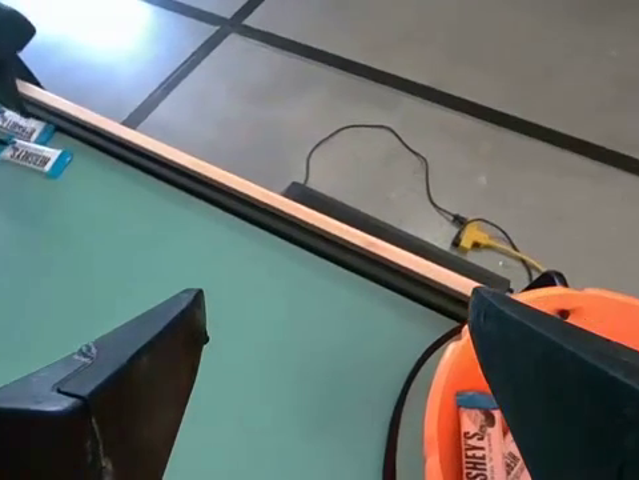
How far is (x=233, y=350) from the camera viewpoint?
1.212ft

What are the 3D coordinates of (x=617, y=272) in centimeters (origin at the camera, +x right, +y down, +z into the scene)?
(87.9, 9.7, 130.6)

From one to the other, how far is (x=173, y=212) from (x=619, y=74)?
73.96 inches

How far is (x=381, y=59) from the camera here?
176.9 cm

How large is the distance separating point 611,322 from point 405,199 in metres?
1.22

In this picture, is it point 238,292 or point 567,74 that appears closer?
point 238,292

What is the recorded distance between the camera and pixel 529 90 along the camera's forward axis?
1.65 meters

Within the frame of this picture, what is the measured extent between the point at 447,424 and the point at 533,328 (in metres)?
0.27

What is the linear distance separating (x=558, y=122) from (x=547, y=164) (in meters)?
0.20

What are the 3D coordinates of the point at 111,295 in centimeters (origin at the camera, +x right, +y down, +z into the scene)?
(-19.4, 5.1, 39.8)

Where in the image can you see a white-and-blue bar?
[487,434]

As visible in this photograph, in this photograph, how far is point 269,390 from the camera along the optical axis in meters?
0.35

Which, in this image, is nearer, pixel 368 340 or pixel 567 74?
pixel 368 340

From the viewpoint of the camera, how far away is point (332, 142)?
157.9 cm

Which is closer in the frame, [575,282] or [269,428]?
[269,428]

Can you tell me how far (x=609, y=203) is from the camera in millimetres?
1416

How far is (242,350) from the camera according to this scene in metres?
0.37

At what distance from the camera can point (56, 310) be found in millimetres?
393
